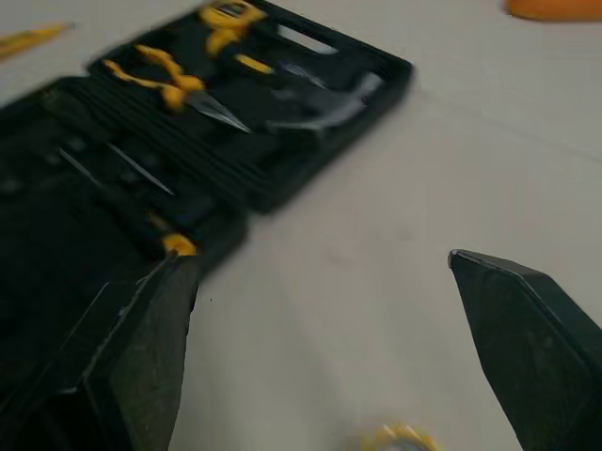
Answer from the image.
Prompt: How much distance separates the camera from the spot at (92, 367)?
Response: roughly 5.3 cm

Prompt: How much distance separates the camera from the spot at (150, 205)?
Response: roughly 24.6 cm

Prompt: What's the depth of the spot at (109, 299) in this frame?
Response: roughly 6.6 cm

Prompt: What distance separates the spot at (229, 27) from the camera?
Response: roughly 35.7 cm

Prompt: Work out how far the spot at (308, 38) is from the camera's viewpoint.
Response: roughly 36.2 cm

